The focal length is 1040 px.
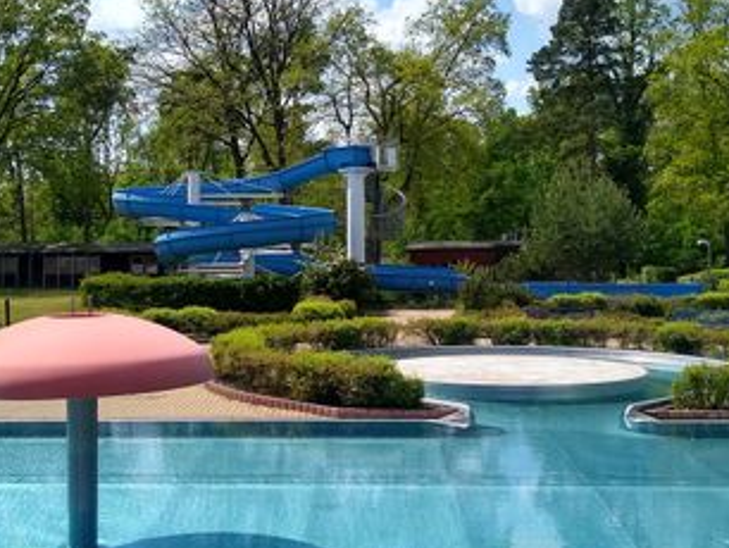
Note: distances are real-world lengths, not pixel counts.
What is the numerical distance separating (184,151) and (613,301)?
83.2ft

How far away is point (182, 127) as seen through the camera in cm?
4449

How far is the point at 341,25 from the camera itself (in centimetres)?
4395

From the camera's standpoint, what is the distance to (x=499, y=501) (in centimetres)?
989

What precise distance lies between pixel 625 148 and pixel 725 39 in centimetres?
1344

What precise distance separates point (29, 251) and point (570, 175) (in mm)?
27628

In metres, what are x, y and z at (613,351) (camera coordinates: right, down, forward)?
(4.73, 1.47, 20.00)

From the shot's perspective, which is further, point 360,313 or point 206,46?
point 206,46

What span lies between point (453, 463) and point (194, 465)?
282 cm

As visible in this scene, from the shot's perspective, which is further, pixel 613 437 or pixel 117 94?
pixel 117 94

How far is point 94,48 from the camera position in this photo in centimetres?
4997

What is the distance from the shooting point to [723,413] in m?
13.4

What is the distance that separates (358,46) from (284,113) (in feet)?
14.2

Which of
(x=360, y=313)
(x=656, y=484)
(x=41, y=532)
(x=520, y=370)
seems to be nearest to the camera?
(x=41, y=532)

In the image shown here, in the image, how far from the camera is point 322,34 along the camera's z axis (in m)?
44.2

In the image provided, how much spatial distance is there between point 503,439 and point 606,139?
1784 inches

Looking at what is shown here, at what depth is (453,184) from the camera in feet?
155

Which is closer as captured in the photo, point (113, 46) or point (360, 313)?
point (360, 313)

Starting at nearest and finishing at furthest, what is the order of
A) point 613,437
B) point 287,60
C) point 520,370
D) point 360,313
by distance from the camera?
point 613,437
point 520,370
point 360,313
point 287,60

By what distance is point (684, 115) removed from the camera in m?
42.3

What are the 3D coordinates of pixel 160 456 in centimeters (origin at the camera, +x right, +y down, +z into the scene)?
(-229, 205, 1162)

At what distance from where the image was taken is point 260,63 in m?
44.1

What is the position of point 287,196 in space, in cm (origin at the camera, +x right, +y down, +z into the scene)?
(-301, -301, 3996)
